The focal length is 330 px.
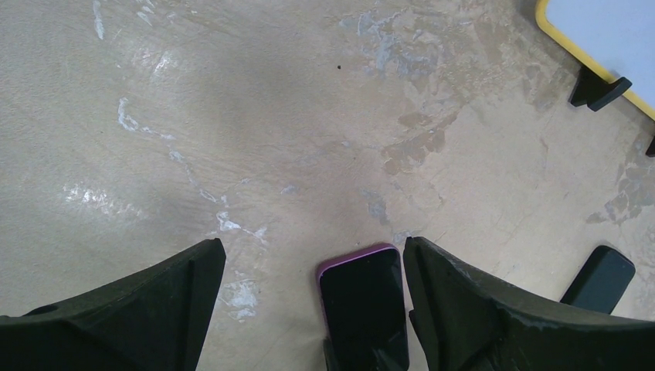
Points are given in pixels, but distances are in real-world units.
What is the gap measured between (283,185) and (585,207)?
32.9 centimetres

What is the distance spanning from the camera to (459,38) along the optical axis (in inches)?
9.71

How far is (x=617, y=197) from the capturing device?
36.5 cm

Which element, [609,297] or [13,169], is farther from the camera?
[609,297]

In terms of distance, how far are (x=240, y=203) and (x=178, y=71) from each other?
9.0 cm

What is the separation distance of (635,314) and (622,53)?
0.391 meters

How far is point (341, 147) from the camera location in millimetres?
239

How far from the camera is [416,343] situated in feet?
1.052

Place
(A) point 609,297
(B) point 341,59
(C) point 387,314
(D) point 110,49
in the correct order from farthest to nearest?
(A) point 609,297, (C) point 387,314, (B) point 341,59, (D) point 110,49

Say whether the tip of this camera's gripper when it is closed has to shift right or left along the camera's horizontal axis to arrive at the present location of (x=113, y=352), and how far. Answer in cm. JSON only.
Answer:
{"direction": "left", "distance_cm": 4.1}

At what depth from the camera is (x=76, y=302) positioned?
7.7cm

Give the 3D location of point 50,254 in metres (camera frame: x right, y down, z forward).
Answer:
(-0.168, 0.039, 0.196)

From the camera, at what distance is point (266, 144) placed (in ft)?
0.723

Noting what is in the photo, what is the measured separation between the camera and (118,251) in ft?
0.682

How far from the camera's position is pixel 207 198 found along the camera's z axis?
21.7cm

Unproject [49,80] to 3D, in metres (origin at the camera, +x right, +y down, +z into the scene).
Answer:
(-0.149, -0.057, 0.174)

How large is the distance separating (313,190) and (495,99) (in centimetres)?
16.9

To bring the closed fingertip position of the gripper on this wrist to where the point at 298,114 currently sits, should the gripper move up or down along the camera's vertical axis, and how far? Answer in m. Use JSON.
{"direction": "up", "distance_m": 0.075}

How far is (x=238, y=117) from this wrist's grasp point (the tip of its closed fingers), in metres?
0.107

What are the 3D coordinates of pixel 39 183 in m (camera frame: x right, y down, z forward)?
(-0.165, -0.003, 0.184)

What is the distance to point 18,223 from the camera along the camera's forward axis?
0.186 meters

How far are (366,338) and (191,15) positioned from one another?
0.893ft

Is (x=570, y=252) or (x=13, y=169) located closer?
(x=13, y=169)

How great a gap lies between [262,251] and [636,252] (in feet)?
1.517

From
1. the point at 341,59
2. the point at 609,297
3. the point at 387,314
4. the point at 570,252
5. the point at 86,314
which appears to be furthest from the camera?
the point at 609,297

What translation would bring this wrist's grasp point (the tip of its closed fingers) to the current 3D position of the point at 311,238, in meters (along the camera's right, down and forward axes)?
(-0.008, 0.013, 0.103)

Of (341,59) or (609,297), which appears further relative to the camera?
(609,297)
